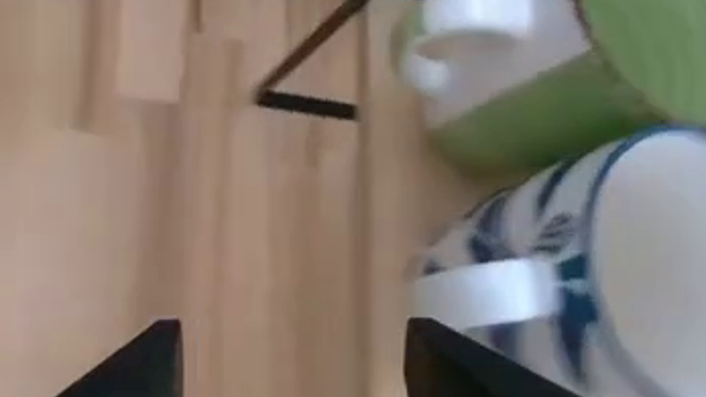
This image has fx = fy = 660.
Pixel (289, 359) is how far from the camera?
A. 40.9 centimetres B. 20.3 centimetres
A
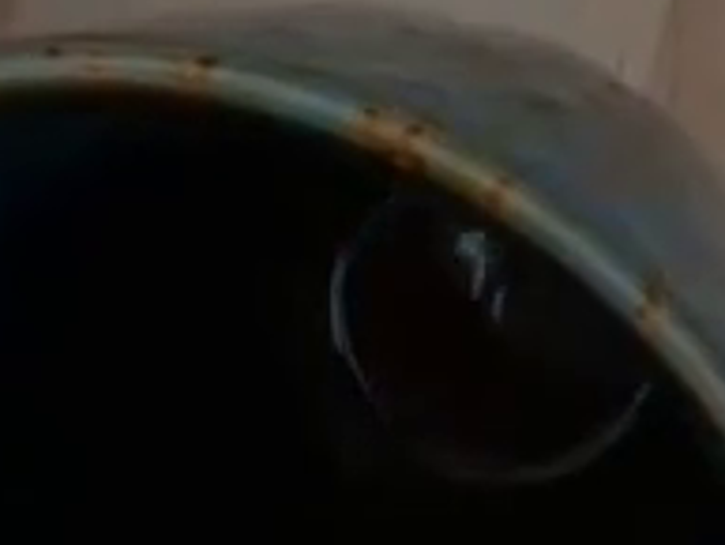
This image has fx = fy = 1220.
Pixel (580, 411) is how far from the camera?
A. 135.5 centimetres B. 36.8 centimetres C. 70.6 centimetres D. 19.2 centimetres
D
